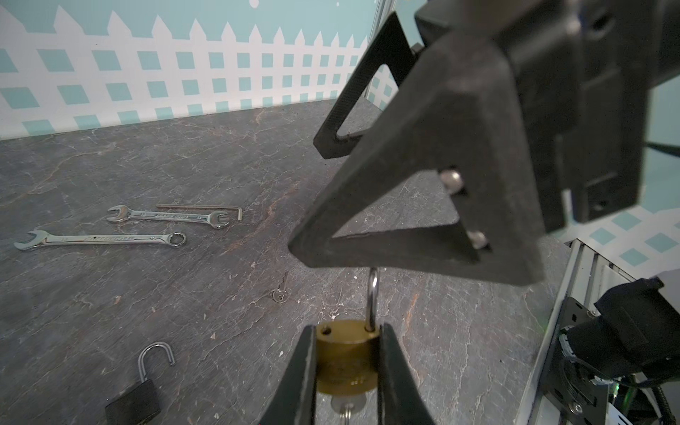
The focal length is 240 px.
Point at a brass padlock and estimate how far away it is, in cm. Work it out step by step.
Pixel: (348, 341)
Opposite edges: (316, 331), (379, 331)
Apparent span = 379 - 316 = 63 px
Real span ≈ 2.4 cm
Depth = focal length × real span / apparent span = 240 × 2.4 / 63 = 9.1 cm
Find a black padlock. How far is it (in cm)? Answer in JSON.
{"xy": [135, 408], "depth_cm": 20.3}
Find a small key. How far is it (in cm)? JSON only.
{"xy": [279, 295], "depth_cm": 30.3}
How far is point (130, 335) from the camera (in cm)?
24.3
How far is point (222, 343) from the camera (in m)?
0.257
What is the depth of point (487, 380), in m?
0.298
